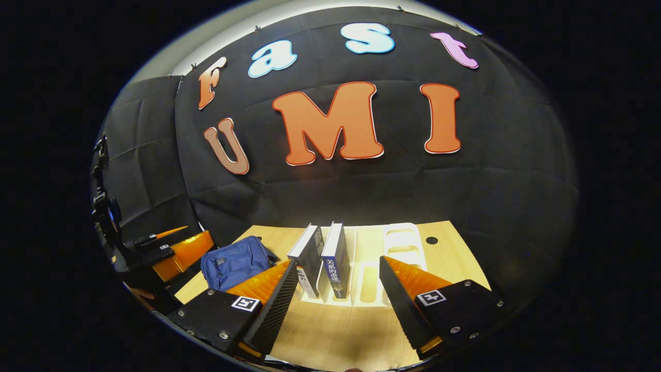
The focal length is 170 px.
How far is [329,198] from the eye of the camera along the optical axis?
2.352 feet

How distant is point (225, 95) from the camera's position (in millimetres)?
502

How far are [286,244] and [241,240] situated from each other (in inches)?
8.48

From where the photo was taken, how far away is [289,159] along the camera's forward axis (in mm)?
637

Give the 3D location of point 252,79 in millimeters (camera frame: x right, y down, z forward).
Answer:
(-315, -503, 465)

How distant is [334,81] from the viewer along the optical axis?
453 millimetres

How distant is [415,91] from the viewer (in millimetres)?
421

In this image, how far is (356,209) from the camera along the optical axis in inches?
28.56

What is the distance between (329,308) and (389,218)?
512mm

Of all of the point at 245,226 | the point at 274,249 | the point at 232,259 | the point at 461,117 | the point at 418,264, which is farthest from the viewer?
the point at 245,226

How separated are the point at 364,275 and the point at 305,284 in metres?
0.231

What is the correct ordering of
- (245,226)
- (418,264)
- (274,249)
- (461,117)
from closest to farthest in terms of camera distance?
1. (418,264)
2. (461,117)
3. (274,249)
4. (245,226)

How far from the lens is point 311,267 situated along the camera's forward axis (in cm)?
39.1

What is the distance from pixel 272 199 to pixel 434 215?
0.793 metres

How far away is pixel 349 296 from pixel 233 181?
2.578 feet

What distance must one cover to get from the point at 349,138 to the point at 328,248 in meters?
0.416

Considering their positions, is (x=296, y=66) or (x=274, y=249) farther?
(x=274, y=249)

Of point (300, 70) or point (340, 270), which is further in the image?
point (300, 70)

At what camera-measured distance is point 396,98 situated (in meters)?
0.452

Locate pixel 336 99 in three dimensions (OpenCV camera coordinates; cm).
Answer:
(2.0, -35.0, 48.6)

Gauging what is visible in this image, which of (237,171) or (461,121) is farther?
(237,171)

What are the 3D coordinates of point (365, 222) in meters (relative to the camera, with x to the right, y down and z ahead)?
(0.164, 0.172, 0.759)

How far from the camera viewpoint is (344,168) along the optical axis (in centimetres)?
62.7
